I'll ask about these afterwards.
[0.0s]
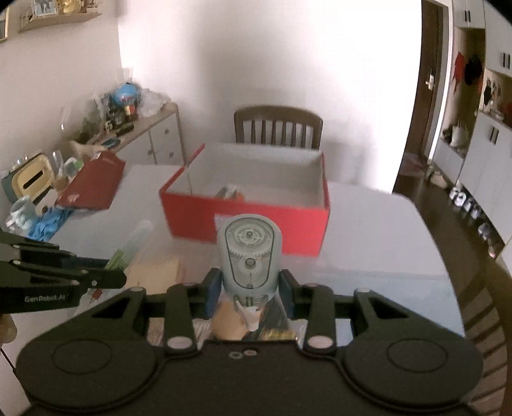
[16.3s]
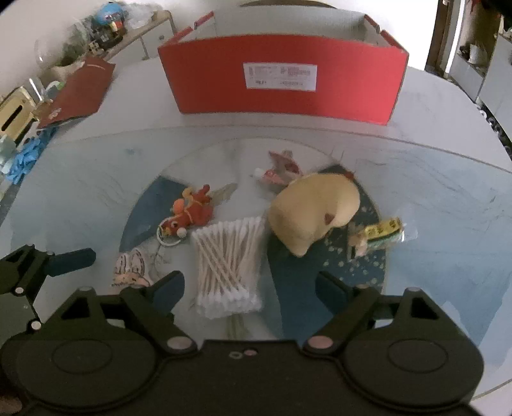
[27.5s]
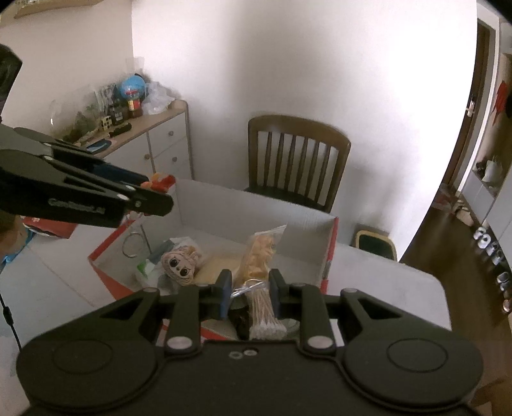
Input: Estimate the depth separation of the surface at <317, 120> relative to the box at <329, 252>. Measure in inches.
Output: 26.0 in
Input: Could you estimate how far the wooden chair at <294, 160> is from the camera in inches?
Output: 42.1 in
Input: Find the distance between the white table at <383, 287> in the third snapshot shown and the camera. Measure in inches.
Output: 13.9 in
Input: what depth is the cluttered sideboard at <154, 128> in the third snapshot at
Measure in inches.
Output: 35.2 in
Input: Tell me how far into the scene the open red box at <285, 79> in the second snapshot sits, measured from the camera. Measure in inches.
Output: 9.2 in
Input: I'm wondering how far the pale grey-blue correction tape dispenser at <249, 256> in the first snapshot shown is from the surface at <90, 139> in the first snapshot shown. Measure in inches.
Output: 42.1 in
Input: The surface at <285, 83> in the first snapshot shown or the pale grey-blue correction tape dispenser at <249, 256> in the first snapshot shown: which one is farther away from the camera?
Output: The surface at <285, 83> in the first snapshot shown
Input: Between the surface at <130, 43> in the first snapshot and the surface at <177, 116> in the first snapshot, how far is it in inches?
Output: 22.7 in
